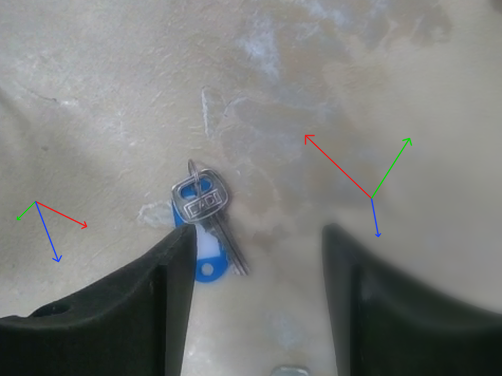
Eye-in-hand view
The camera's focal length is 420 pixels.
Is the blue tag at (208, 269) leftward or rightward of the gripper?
left
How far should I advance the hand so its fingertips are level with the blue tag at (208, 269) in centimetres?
1.1 cm
